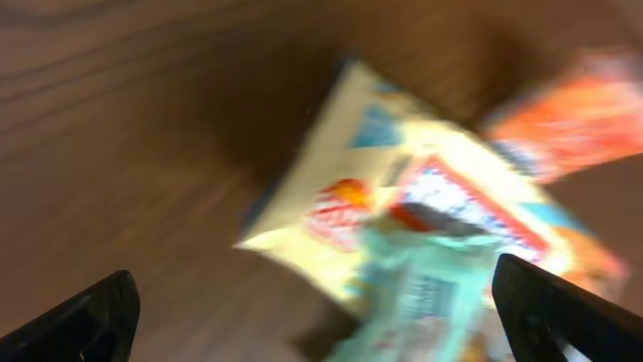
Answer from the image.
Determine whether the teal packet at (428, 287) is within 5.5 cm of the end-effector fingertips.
no
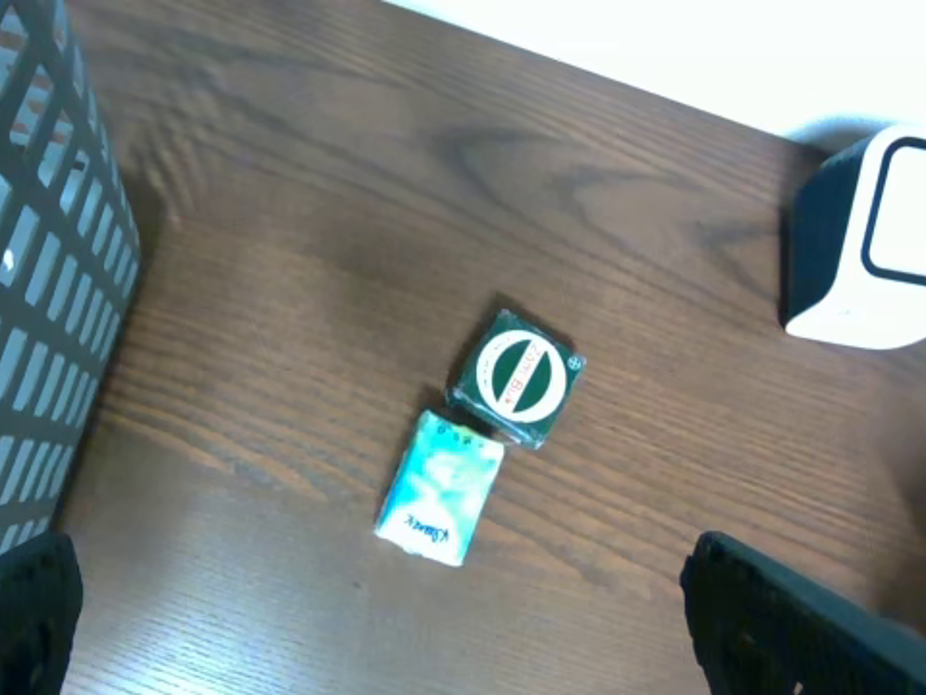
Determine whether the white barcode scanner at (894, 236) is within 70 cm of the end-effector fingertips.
yes
